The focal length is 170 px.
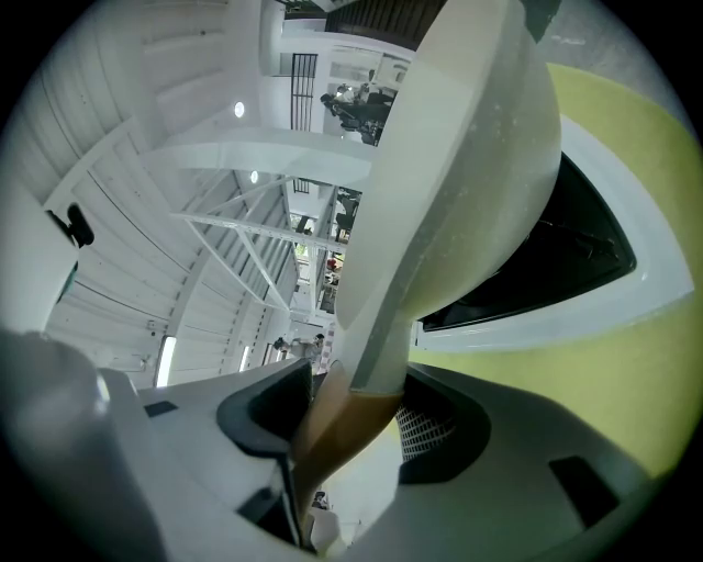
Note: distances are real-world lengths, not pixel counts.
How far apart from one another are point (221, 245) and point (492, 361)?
1.638 meters

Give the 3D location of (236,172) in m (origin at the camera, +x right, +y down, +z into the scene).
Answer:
(-0.900, -0.860, 1.030)

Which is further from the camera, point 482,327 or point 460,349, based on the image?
point 460,349

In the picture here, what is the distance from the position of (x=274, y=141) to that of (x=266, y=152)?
79mm

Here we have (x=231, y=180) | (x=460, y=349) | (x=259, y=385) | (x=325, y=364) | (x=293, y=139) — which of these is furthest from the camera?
(x=325, y=364)

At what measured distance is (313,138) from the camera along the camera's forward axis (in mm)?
778

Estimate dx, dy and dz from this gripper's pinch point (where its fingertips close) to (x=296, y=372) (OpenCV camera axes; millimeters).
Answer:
(-20, -7, -32)

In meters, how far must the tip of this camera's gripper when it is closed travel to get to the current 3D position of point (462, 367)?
0.204

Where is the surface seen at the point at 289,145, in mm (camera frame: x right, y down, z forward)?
(-329, -737, 725)

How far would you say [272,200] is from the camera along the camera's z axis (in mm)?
1075

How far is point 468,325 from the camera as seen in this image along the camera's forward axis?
0.137m

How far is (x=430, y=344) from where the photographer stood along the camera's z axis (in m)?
0.186

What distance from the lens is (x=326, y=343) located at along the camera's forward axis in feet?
6.672

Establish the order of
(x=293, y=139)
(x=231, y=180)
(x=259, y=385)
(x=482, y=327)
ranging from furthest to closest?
(x=231, y=180) → (x=293, y=139) → (x=482, y=327) → (x=259, y=385)

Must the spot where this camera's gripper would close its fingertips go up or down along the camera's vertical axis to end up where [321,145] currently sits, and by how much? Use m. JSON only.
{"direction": "up", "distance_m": 0.801}

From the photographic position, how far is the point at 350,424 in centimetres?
5.5

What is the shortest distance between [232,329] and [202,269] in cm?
211.7

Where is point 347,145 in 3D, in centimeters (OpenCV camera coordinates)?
(-1.4, -78.1, 80.1)

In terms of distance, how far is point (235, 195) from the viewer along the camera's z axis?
3.773 ft

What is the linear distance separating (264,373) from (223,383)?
1.8 centimetres

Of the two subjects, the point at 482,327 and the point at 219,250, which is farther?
the point at 219,250

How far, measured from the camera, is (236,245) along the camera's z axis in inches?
54.57

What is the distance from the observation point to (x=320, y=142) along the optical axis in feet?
2.531

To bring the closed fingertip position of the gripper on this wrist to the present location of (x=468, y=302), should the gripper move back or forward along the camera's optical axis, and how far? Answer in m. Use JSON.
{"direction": "forward", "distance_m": 0.037}

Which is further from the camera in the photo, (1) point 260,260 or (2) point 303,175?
(1) point 260,260

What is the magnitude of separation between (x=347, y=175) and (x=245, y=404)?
3.414 ft

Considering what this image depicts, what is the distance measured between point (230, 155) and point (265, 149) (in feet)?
0.904
